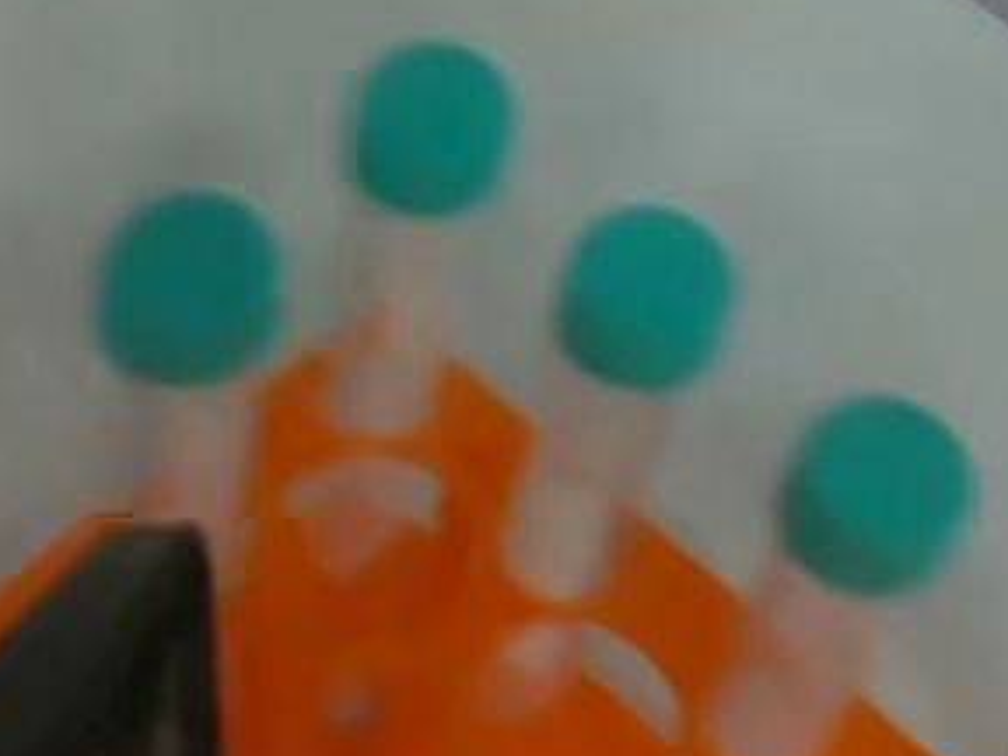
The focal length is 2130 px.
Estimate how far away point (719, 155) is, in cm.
41.9
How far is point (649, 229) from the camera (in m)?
0.24
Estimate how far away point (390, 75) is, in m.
0.25
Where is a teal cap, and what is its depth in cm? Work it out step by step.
Location: (645, 299)
Endpoints: (624, 387), (668, 210)
Size in pixels = √((668 − 624)² + (387 − 210)²) = 182 px
Actual size ≈ 2.1 cm
Depth = focal length × actual size ÷ size in pixels = 2130 × 2.1 ÷ 182 = 24.6 cm
